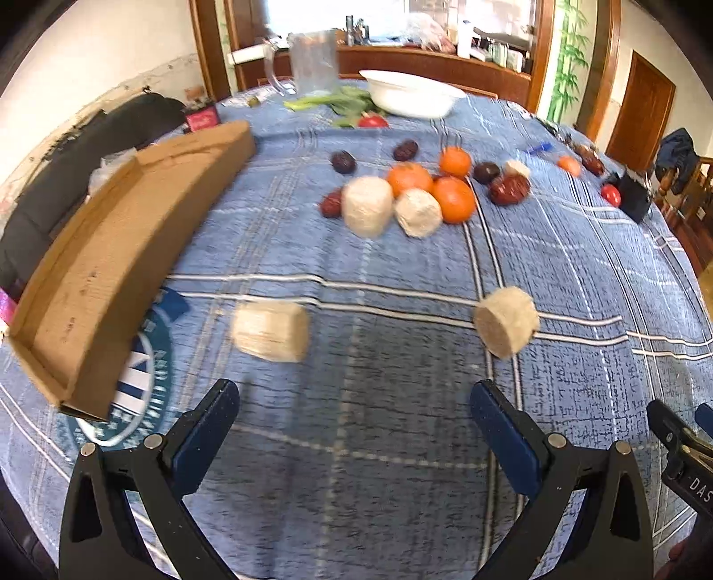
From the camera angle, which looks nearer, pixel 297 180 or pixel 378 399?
pixel 378 399

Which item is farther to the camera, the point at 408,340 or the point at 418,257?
the point at 418,257

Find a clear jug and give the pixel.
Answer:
(311, 60)

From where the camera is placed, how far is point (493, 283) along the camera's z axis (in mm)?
151

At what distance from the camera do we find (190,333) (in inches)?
5.33

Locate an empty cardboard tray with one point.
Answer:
(112, 268)

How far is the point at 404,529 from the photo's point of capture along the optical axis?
0.265 ft

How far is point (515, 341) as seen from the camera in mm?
104

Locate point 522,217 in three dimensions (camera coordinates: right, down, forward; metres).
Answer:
(0.139, -0.069, 0.190)

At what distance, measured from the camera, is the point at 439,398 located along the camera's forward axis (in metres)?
0.114

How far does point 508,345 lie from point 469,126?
34.3 cm

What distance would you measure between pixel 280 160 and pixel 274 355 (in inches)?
8.51

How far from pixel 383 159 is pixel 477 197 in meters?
0.098

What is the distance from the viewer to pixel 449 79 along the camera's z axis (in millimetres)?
636

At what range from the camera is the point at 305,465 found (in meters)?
0.098

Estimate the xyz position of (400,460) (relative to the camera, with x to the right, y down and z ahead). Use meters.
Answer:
(0.019, 0.067, 0.099)

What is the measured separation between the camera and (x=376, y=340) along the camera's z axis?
13.3cm

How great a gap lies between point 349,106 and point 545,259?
0.328 meters

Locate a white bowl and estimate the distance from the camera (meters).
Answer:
(411, 93), 0.263 meters

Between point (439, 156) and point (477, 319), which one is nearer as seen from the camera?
point (477, 319)
